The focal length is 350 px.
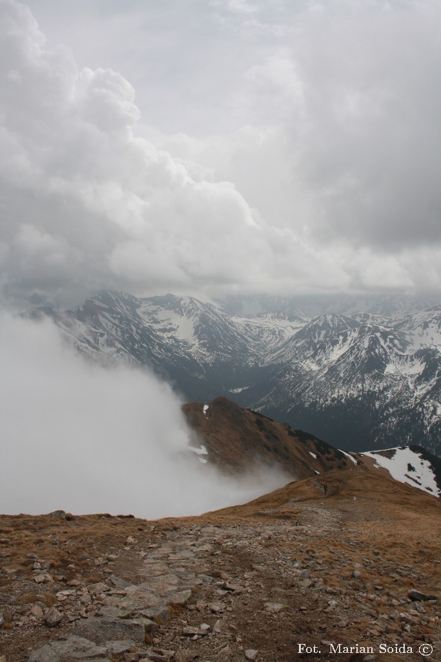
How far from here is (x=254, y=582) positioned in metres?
15.5

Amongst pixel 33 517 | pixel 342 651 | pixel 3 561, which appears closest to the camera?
pixel 342 651

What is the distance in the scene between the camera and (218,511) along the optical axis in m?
58.3

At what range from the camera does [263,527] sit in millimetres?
28422

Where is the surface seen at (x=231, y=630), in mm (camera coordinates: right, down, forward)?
(356, 9703, 11312)

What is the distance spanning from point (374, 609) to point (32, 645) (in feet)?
38.3

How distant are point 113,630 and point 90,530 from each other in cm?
1284

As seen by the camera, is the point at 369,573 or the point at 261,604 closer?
the point at 261,604

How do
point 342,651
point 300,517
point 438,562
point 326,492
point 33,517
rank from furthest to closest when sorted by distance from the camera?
1. point 326,492
2. point 300,517
3. point 33,517
4. point 438,562
5. point 342,651

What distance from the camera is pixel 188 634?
11.0 metres

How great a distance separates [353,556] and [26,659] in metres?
17.8

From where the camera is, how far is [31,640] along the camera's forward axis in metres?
10.1

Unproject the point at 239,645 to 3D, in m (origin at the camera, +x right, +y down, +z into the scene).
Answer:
(0.58, 9.41, 10.45)

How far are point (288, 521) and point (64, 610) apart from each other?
26.4m

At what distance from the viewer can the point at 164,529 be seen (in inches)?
959

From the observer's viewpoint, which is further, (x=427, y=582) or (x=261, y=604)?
(x=427, y=582)

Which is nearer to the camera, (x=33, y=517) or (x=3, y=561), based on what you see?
(x=3, y=561)

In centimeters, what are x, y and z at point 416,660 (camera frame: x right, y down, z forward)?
(559, 941, 998)

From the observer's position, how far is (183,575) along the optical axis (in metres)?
15.9

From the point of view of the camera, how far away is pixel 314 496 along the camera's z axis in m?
58.7

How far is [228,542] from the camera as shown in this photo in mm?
21953

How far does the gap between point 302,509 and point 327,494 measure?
22.8 meters

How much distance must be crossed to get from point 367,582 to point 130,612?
1088cm
